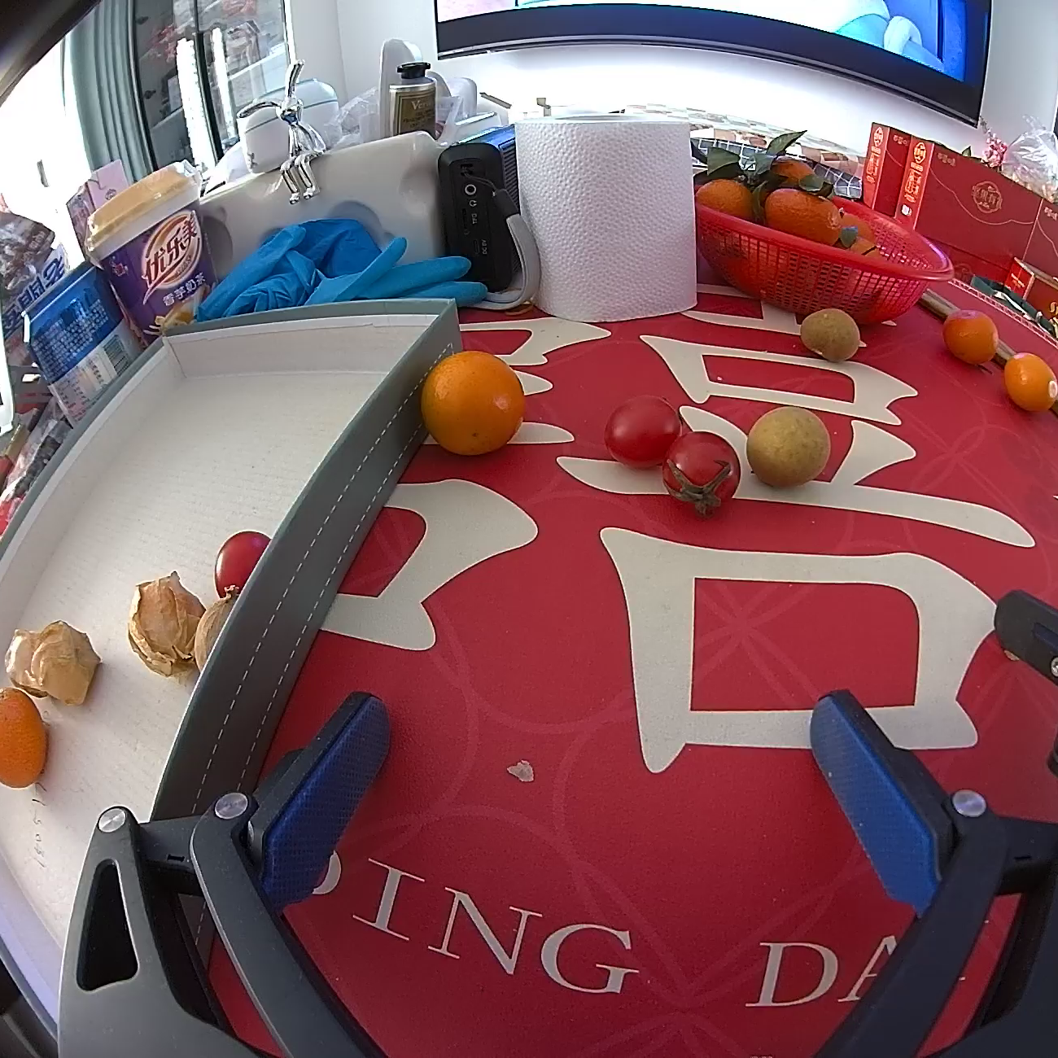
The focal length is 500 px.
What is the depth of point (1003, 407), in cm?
19.7
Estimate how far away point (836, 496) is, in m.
0.155
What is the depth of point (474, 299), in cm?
22.5
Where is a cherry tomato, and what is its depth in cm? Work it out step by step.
Location: (644, 427)
Edge pixels: (620, 462), (662, 399)
Apparent span = √((662 − 620)² + (462 − 399)²) = 76 px
Actual span ≈ 2.4 cm
Distance = focal length × actual span / apparent span = 500 × 2.4 / 76 = 15.8 cm
